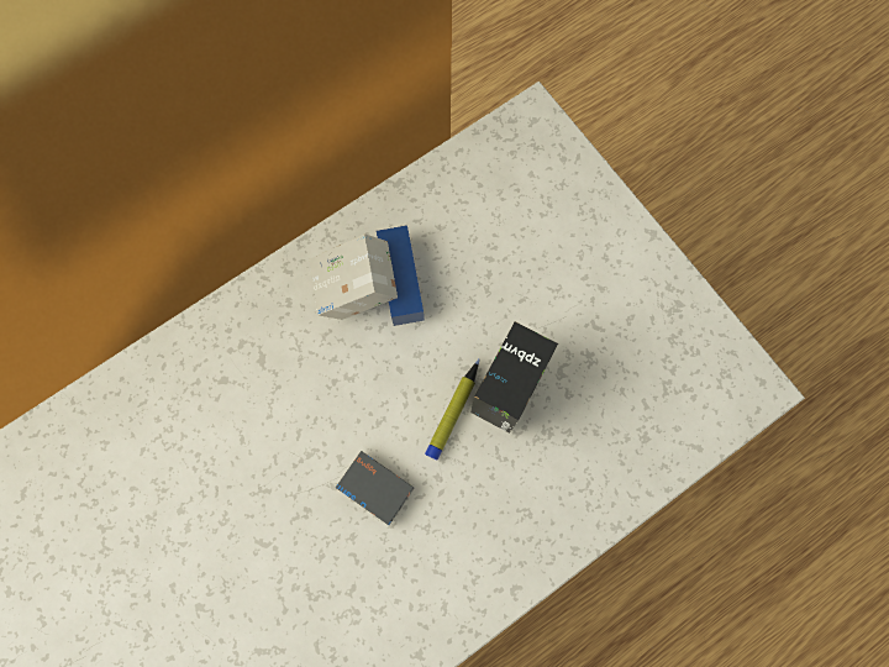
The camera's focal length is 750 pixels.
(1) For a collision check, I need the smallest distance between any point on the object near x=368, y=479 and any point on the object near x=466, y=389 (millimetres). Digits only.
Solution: 38
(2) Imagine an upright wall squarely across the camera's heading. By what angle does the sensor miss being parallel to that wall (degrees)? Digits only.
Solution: 76
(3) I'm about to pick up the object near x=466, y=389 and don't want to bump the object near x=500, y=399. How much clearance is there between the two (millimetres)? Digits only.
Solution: 10
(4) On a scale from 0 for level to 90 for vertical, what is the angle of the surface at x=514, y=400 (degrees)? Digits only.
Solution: 0
